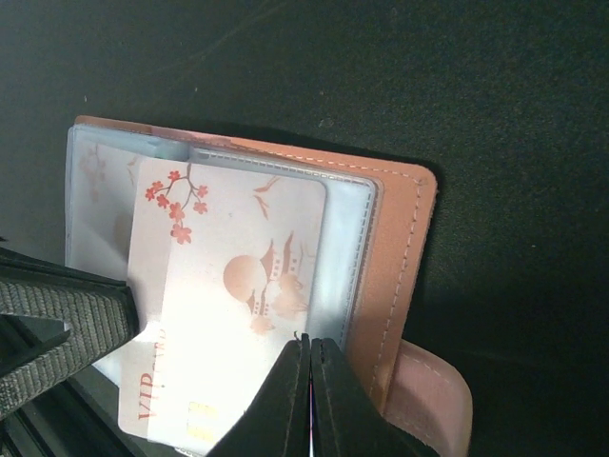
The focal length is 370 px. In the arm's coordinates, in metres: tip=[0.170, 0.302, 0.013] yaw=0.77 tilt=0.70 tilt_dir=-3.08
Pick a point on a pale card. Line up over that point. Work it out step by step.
Pale card: at (238, 286)
Going straight down, the gripper lands at: (311, 359)
Offset right in the image ≈ -0.023 m
Offset up in the image ≈ 0.018 m
Image right, in the arm's axes = (cos(yaw), sin(yaw)) = (cos(0.77), sin(0.77)) = (0.718, 0.696)
Image up, in the arm's axes = (-sin(yaw), cos(yaw)) = (-0.696, 0.718)
Move = offset right × image right + offset up × image up = -0.023 × (0.718, 0.696) + 0.018 × (-0.696, 0.718) = (-0.029, -0.003) m
Target = tip + move = (0.170, 0.302) + (-0.029, -0.003) = (0.141, 0.299) m
Distance to move = √((-0.029)² + (-0.003)²) = 0.029 m
Already lined up (within 0.02 m)? 0.029 ≥ 0.02, so no
